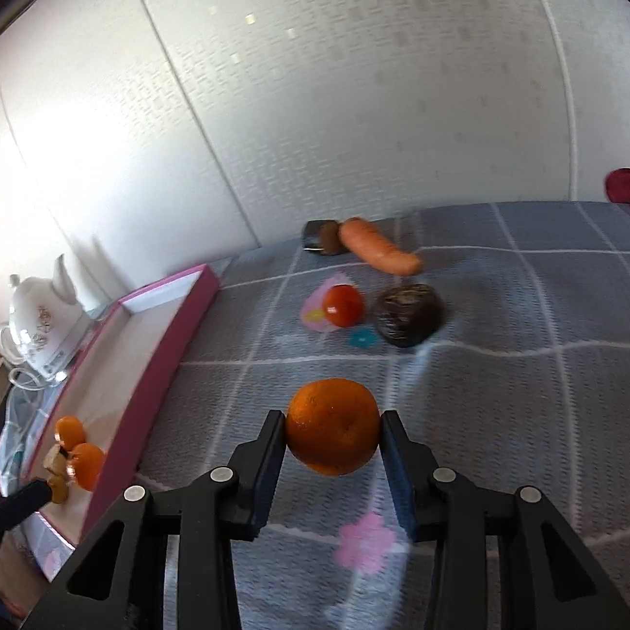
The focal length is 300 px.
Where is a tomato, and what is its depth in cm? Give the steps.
Position in the image: (342, 303)
Edge pixels: (343, 284), (343, 327)
Size in pixels = 327 − 284 = 43 px
Actual size ≈ 2.8 cm
Depth = focal length × actual size ÷ size in pixels = 300 × 2.8 ÷ 43 = 19.5 cm
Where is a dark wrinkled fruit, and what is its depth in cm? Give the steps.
Position in the image: (406, 313)
Edge pixels: (378, 332), (436, 294)
Size in pixels = √((436 − 378)² + (332 − 294)²) = 69 px
Actual size ≈ 4.1 cm
Depth = focal length × actual size ÷ size in pixels = 300 × 4.1 ÷ 69 = 17.8 cm
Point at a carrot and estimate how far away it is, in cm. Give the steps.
Position in the image: (358, 235)
Edge pixels: (369, 264), (386, 239)
Size in pixels = √((386 − 369)² + (264 − 239)²) = 30 px
Actual size ≈ 2.4 cm
Depth = focal length × actual size ÷ size in pixels = 300 × 2.4 ÷ 30 = 24.0 cm
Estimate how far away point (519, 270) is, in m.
0.183
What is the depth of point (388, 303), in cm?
17.3
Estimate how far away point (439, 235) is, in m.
0.237
